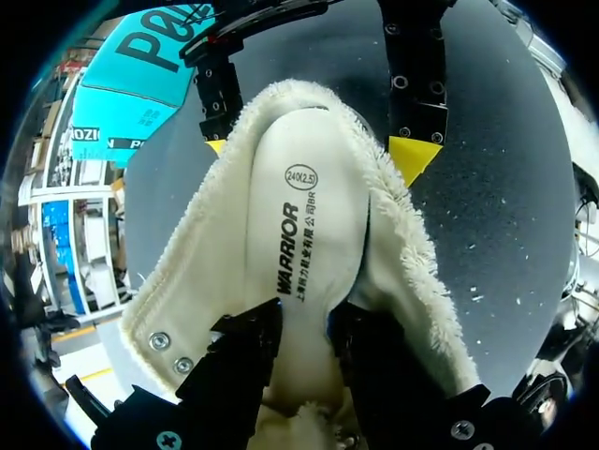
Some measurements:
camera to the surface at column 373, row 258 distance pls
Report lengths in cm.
8.0 centimeters
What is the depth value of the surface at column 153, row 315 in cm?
5.3 centimeters
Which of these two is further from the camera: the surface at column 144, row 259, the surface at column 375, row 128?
the surface at column 144, row 259
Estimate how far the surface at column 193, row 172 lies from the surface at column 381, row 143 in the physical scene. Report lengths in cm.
16.7 centimeters
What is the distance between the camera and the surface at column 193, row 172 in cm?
16.6 centimeters
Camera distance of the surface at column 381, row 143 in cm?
9.6 centimeters
